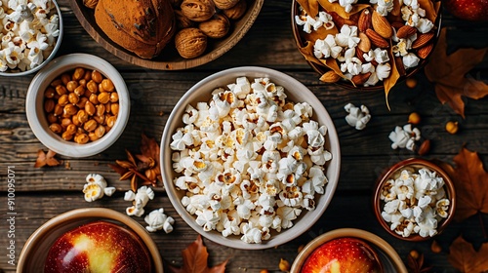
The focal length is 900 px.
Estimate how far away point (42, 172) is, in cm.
103.1
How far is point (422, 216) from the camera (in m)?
0.978
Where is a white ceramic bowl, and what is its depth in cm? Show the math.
Pixel: (293, 96)
Endpoints: (195, 84), (312, 224)
Size in pixels = √((312 - 195)² + (224 - 84)²) = 182 px
Real size ≈ 19.5 cm
Depth = focal length · real size / size in pixels = 900 · 19.5 / 182 = 96.4 cm
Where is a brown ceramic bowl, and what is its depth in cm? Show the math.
Pixel: (416, 167)
Endpoints: (373, 204), (453, 187)
Size in pixels = √((453 - 373)² + (204 - 187)²) = 82 px
Real size ≈ 8.9 cm
Depth = focal length · real size / size in pixels = 900 · 8.9 / 82 = 97.7 cm
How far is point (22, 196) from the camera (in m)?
1.032
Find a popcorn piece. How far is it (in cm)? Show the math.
Pixel: (96, 187)
Endpoints: (83, 186), (114, 189)
Size in pixels = √((114 - 83)² + (189 - 186)²) = 31 px
Real size ≈ 3.6 cm
Depth = focal length · real size / size in pixels = 900 · 3.6 / 31 = 104.5 cm
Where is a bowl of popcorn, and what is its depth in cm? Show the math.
Pixel: (250, 158)
Endpoints: (224, 70), (273, 246)
Size in pixels = √((273 - 224)² + (246 - 70)²) = 183 px
Real size ≈ 19.3 cm
Depth = focal length · real size / size in pixels = 900 · 19.3 / 183 = 94.9 cm
